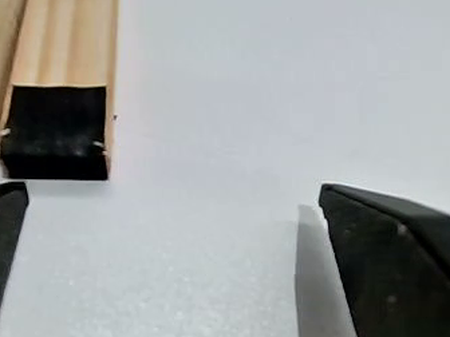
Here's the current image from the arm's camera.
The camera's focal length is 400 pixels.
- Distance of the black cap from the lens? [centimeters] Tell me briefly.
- I'd say 10cm.
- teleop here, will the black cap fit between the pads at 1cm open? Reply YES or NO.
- NO
